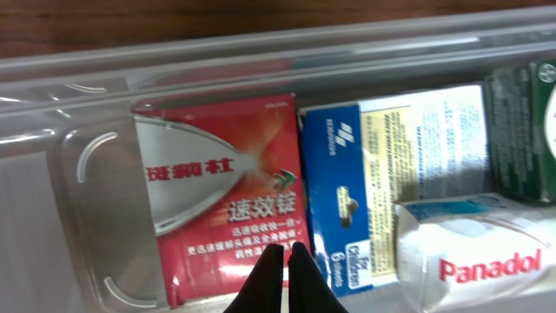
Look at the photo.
How far is the blue carton near <339, 183> from me, looking through this camera?
Answer: 131 millimetres.
Can you measure the red box near <221, 191> to the Panadol pack near <486, 261>?
Answer: 122 millimetres.
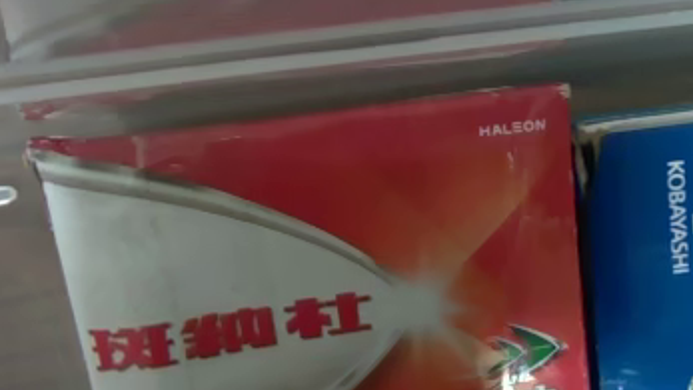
How far is the spot at <322, 365> from me, looking through this camera?
Answer: 82 millimetres.
Can you measure the blue carton near <678, 341> to the red box near <300, 281>?
Answer: 54 millimetres.
